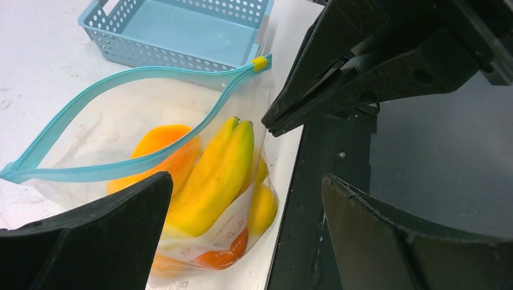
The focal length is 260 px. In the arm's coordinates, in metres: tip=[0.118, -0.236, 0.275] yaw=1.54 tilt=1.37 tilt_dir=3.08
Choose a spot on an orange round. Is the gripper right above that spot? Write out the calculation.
Orange round: at (216, 260)
Where the gripper would land: (232, 222)
Gap right in the picture ~ -0.013 m
Gap up in the picture ~ -0.032 m
Picture right, in the arm's axes = (cos(yaw), sin(yaw)) = (cos(1.54), sin(1.54)) = (0.031, 1.000)
Picture up, in the arm's axes = (-sin(yaw), cos(yaw)) = (-1.000, 0.031)
Move = gap right * picture right + gap up * picture up = -0.013 * (0.031, 1.000) + (-0.032) * (-1.000, 0.031) = (0.032, -0.014) m
Target = tip + move = (0.118, -0.236) + (0.032, -0.014) = (0.150, -0.250) m
Length of the move = sqrt(0.032**2 + (-0.014)**2) = 0.035 m
Lined up (within 0.02 m)? 0.035 >= 0.02, so no
